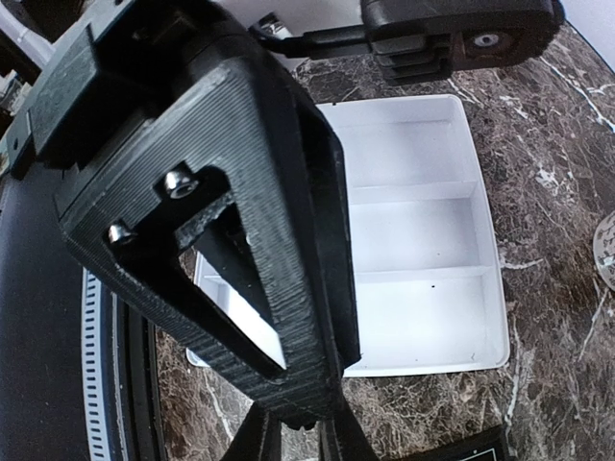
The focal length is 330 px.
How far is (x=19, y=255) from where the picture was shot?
1.464 ft

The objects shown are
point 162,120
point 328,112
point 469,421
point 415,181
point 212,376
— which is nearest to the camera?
point 162,120

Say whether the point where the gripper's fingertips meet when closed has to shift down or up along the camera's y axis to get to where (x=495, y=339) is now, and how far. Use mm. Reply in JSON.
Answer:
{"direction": "down", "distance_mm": 38}

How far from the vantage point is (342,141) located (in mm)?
358

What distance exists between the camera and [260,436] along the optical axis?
0.212 feet

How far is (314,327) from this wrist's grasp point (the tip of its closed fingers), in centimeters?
4.3

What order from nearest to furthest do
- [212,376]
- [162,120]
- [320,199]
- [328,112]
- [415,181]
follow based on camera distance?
[162,120] < [320,199] < [212,376] < [415,181] < [328,112]

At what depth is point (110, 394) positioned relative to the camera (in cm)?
31.2

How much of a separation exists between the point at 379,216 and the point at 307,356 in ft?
0.860

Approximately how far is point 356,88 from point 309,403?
0.394 meters

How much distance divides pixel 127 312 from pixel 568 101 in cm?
62.2

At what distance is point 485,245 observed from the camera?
25.9cm

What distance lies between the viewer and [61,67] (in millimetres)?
50

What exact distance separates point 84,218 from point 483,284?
0.297 m

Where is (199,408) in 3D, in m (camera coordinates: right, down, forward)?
(-0.100, 0.179, 0.289)

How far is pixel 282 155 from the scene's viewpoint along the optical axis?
58mm

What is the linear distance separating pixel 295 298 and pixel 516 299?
282mm

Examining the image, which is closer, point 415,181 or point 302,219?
point 302,219

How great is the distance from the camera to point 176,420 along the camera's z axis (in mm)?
289

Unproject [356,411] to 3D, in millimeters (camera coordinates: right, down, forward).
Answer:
(51, 158, 257)

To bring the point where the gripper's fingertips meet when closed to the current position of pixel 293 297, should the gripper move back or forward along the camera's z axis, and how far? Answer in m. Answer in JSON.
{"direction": "back", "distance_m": 0.029}

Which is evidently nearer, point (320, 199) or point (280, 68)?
point (280, 68)

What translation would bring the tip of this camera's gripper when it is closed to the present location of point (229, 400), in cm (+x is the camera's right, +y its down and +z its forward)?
(-6.8, 11.2, 19.3)

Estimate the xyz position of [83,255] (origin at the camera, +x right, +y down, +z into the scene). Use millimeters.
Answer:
(-53, 6, 69)

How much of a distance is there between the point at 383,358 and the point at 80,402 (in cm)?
37.2

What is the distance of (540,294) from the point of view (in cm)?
24.9

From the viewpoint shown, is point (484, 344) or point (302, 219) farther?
point (484, 344)
